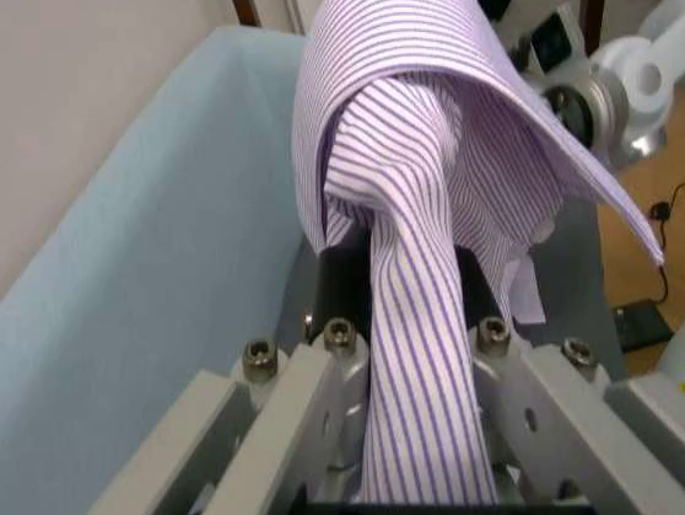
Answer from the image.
Input: I'm wondering how far the point at (185,65) is from the point at (224,116). I need it in inches. Round it.
Output: 4 inches
Input: Give me the range from the camera to the point at (224,116). I need it in inches. Round it.
Output: 29 inches
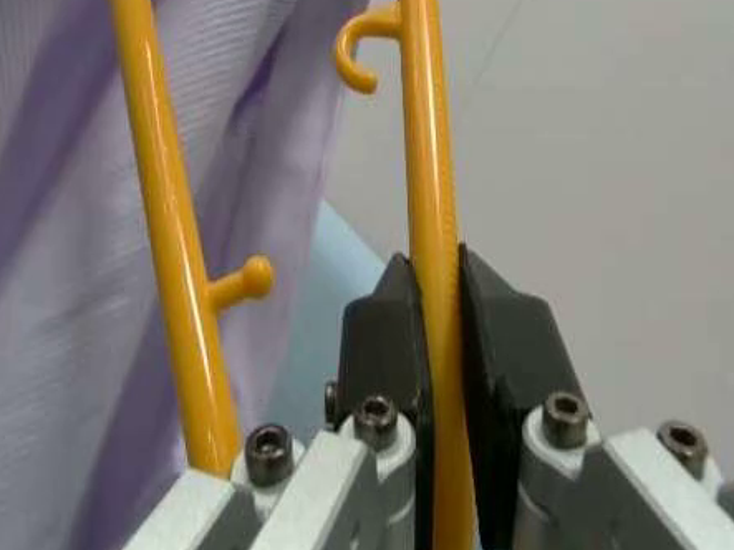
Input: I'm wondering how far the point at (685,299) is from the point at (431,178). I need it in inches. Round it.
Output: 22 inches
Input: Give me the range from the camera to the point at (685,299). I need it in inches. Round it.
Output: 23 inches
